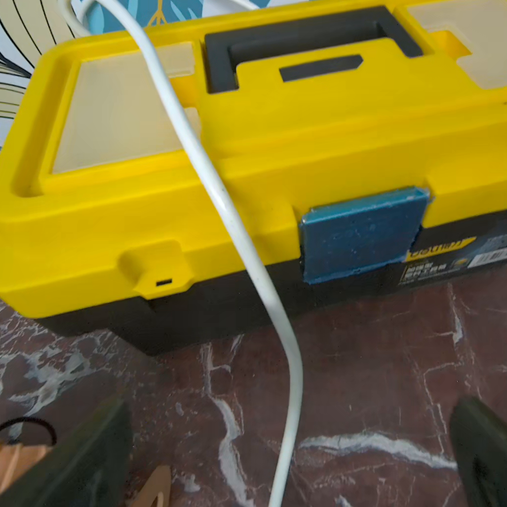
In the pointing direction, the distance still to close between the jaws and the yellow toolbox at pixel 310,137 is 10.2 centimeters.
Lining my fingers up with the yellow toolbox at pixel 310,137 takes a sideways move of 0.8 centimeters right.
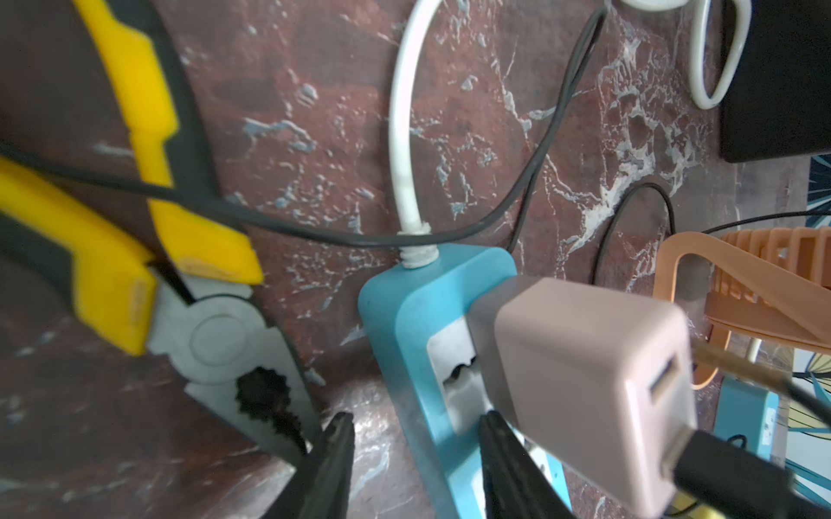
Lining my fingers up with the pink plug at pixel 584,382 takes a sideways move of 3.5 centimeters right.
